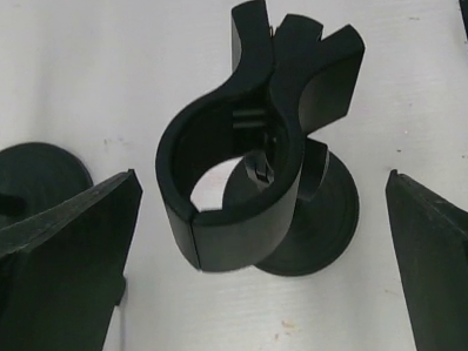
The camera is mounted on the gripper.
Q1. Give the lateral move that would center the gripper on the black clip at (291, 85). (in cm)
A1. 1.0 cm to the right

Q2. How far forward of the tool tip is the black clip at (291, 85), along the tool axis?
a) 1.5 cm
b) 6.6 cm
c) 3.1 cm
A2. c) 3.1 cm

